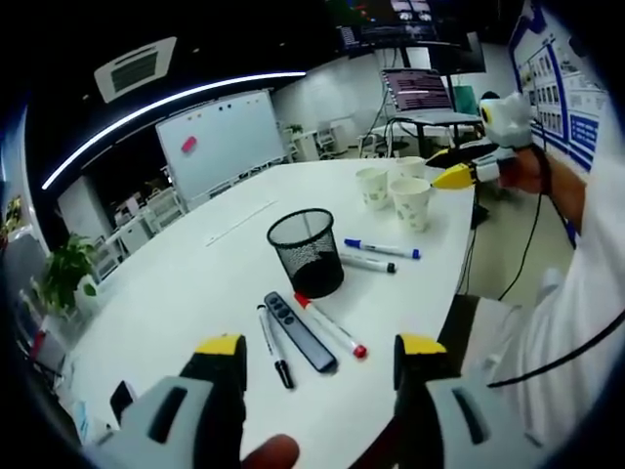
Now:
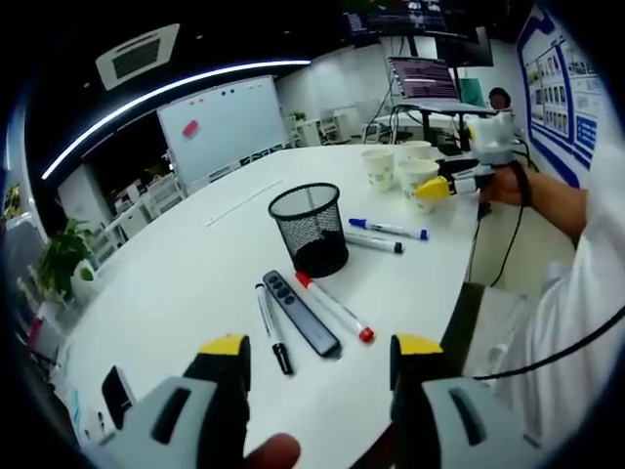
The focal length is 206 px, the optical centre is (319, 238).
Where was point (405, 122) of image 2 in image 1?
[401, 134]
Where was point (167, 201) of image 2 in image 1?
[167, 215]
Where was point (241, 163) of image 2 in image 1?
[240, 178]
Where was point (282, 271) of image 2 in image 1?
[282, 292]
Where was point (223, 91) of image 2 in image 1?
[220, 106]
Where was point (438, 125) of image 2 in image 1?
[434, 134]
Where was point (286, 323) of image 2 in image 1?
[287, 342]
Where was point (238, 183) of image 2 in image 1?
[237, 201]
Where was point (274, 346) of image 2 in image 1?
[276, 363]
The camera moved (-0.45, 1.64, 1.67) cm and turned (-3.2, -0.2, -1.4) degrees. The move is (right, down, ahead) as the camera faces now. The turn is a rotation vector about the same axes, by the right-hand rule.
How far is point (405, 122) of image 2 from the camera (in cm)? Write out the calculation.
Match in image 1: (401, 134)
Lens distortion: too large to triangulate
Depth by eye ≈ 174.0 cm
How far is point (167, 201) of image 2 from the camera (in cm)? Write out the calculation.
Match in image 1: (167, 215)
Lens distortion: too large to triangulate
Depth by eye ≈ 253.3 cm
